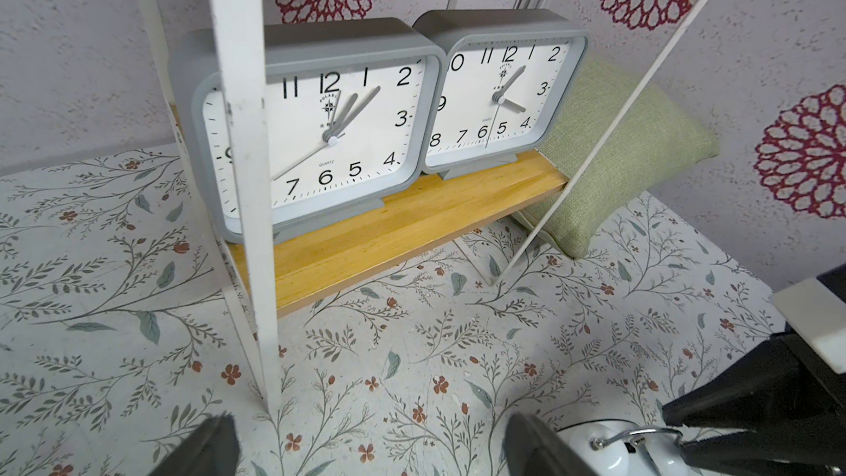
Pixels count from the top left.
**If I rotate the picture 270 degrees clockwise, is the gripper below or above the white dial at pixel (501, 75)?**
below

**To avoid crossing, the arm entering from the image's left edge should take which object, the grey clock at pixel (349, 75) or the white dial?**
the grey clock

